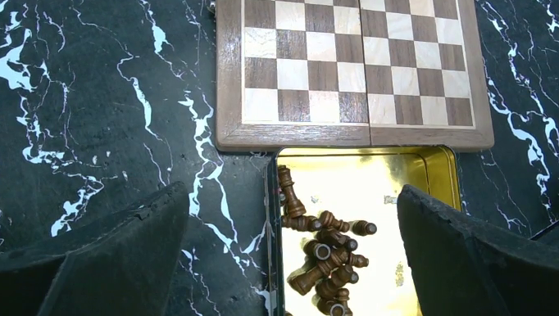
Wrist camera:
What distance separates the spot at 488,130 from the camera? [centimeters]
36.0 centimeters
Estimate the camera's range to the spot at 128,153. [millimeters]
318 millimeters
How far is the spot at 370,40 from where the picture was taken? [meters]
0.352 meters
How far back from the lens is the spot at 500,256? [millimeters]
74 millimeters
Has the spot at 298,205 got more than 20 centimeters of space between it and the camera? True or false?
true
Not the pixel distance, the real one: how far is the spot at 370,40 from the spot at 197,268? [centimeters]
27.2 centimeters
